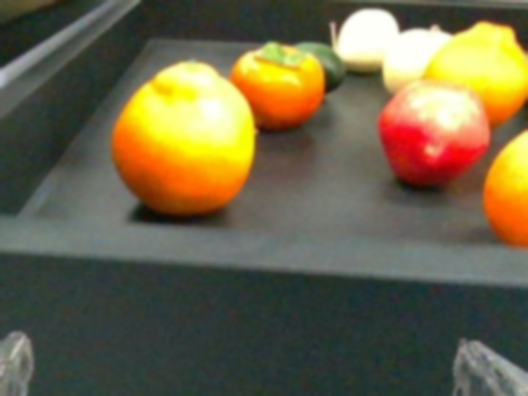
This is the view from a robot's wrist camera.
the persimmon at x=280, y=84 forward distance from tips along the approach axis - 382 mm
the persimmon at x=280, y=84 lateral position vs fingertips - 65 mm to the right
